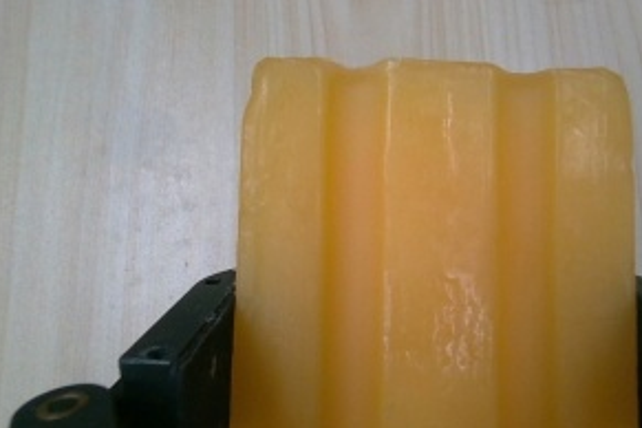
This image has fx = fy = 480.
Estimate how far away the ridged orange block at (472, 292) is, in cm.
8.0
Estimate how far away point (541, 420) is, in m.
0.076
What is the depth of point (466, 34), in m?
0.199
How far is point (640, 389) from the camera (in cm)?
8.0
